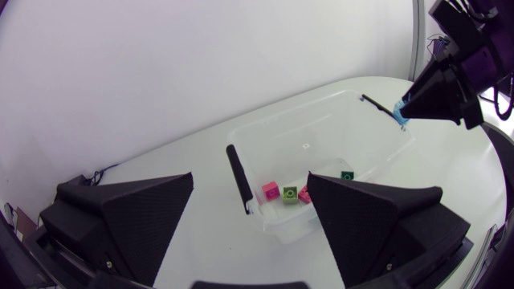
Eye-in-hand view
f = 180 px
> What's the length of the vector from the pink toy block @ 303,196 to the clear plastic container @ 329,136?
~142 millimetres
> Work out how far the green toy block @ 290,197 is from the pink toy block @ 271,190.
Roughly 44 millimetres.
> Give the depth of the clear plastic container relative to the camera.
Around 376 millimetres.
